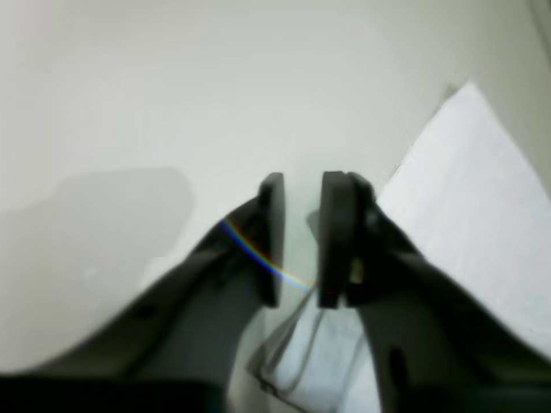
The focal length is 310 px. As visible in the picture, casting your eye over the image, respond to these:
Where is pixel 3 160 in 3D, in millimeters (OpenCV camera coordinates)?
(-124, -21, 159)

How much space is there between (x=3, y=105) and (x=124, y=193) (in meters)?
0.063

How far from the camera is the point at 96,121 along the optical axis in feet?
0.574

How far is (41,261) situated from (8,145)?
5.6cm

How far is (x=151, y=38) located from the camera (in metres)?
0.187

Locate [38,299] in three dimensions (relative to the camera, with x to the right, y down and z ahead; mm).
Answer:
(-110, 44, 160)

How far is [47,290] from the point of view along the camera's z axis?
0.162 m

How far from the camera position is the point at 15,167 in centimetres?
16.1

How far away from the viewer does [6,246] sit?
0.157 m

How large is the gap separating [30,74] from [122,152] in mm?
52

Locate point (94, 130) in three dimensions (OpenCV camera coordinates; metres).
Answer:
(-0.092, -0.039, 0.175)

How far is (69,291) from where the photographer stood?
16.5 cm

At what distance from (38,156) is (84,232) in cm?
4.1

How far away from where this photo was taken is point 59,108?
16.9 cm

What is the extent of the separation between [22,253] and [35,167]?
41 mm

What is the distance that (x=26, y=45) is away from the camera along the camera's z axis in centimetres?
16.5

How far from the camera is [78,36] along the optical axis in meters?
0.174

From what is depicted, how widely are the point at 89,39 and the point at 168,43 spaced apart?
3.9 cm
